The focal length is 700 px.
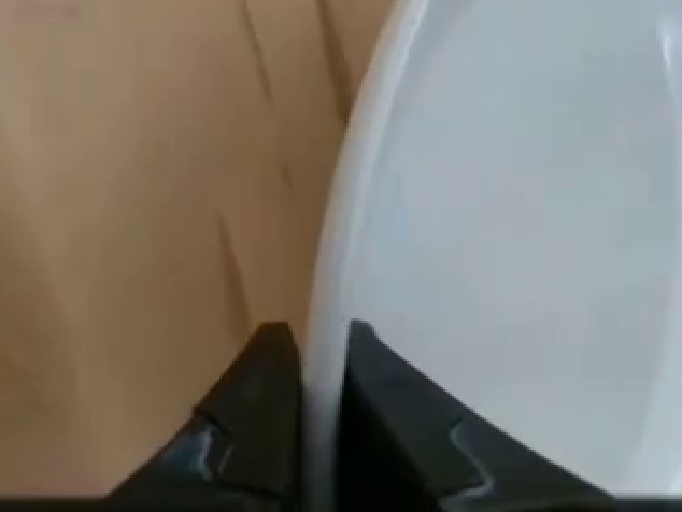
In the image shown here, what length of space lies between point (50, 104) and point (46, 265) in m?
0.04

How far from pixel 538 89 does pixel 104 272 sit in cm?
10.0

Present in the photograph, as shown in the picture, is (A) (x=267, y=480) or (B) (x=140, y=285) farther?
(B) (x=140, y=285)

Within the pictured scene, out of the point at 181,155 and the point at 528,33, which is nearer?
the point at 528,33

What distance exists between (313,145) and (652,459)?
0.11 m

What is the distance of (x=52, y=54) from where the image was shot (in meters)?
0.15

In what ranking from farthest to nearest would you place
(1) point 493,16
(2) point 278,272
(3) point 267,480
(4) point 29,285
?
(2) point 278,272 → (4) point 29,285 → (1) point 493,16 → (3) point 267,480

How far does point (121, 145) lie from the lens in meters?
0.16

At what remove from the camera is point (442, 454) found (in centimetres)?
6.8

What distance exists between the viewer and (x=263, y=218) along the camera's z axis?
0.18 m

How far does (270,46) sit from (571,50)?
2.87 inches

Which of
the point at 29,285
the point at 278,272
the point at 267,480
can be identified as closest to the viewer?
the point at 267,480

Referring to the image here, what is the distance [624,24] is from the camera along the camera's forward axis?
0.493 feet

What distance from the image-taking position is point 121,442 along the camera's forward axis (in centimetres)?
16.0

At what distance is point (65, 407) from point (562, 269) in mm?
112

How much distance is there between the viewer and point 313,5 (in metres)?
0.18

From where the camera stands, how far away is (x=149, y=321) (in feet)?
0.53

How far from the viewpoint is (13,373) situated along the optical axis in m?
0.15

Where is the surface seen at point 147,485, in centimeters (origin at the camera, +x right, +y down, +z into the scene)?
(-1.7, 2.0, 5.9)

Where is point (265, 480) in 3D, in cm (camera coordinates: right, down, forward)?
(-0.7, 2.0, 6.1)

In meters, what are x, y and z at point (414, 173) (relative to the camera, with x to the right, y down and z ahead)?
(0.012, -0.014, 0.118)

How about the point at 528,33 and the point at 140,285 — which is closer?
the point at 528,33

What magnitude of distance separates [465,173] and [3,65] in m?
0.10
